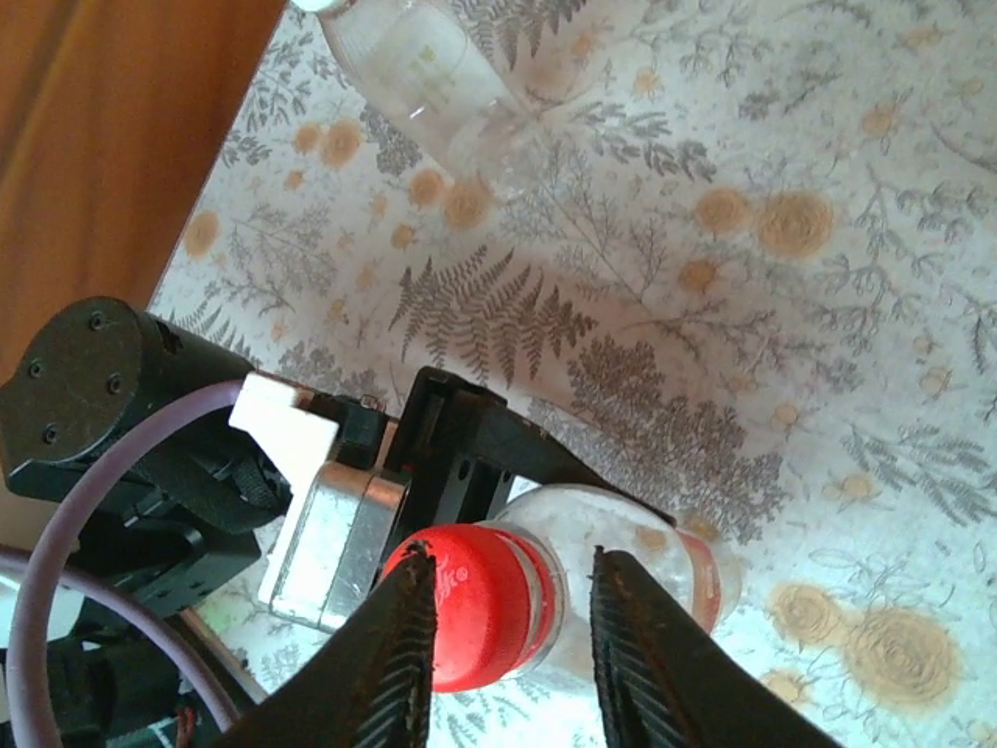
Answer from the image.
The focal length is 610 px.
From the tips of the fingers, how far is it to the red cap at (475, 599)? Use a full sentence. The gap between the jaw tips and the red cap at (475, 599) is about 17 mm.
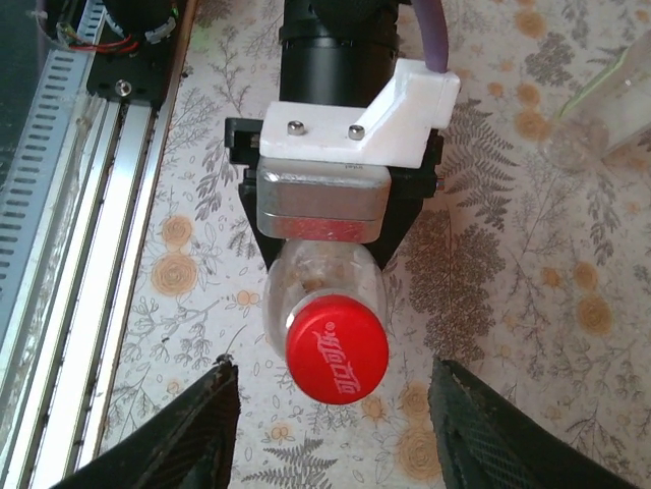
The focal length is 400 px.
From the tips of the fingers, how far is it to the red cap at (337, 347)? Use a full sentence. The gap between the jaw tips and the red cap at (337, 347) is about 14 mm.
